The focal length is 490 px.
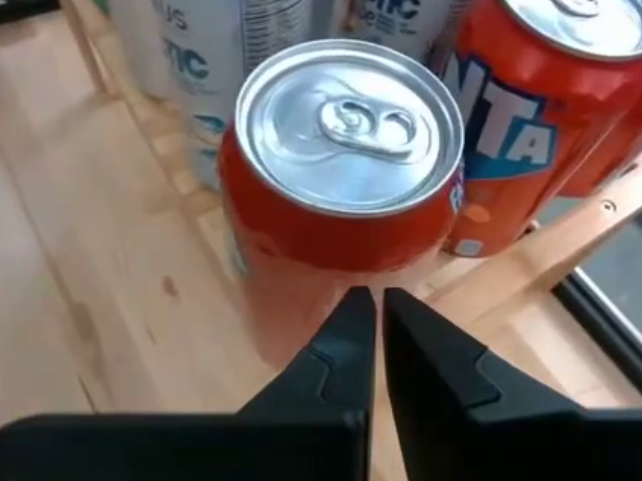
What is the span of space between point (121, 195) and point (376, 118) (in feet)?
1.178

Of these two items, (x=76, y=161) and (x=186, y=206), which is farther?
(x=76, y=161)

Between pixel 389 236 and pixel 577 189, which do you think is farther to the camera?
pixel 577 189

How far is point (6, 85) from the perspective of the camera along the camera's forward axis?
479 millimetres

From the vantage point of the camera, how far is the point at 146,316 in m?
0.381

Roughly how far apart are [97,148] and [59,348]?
0.185 metres

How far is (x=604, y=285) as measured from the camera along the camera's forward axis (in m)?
1.365

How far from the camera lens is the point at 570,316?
0.412 metres

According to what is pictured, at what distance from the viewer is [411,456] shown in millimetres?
83

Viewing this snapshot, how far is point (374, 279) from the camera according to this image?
0.434 feet

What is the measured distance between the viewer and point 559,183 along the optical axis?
0.615 ft

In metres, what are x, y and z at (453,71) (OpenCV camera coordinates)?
(0.046, -0.059, 0.168)

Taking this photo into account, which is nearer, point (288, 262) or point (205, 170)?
point (288, 262)

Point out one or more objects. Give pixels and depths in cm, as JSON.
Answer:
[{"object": "orange can", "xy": [312, 277], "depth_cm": 13.2}]

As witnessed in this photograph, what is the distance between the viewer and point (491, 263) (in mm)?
237

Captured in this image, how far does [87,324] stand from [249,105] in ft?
1.022

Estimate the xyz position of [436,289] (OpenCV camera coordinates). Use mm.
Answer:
(54, 23, 229)

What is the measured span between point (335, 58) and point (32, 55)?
49.5 centimetres
